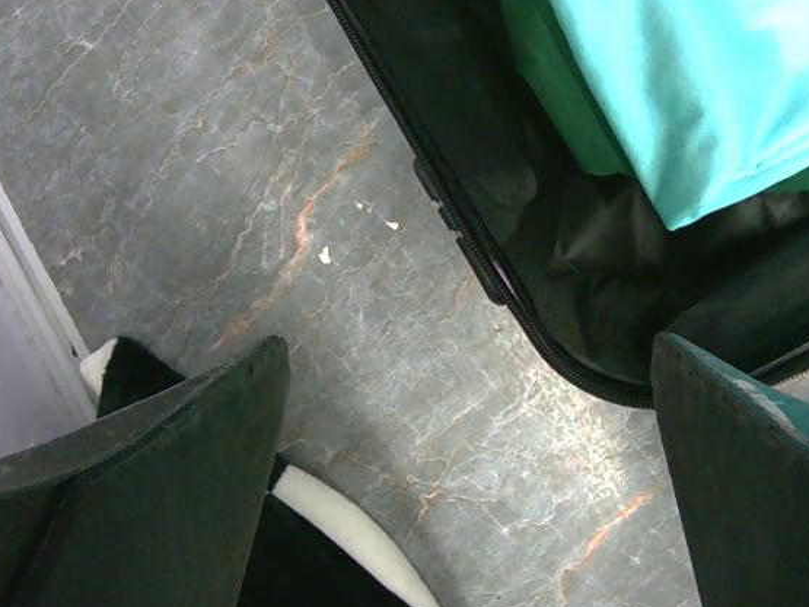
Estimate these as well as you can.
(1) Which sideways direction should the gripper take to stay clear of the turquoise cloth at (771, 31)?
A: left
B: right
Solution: A
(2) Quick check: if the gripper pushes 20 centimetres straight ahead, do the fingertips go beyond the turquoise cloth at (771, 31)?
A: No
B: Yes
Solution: B
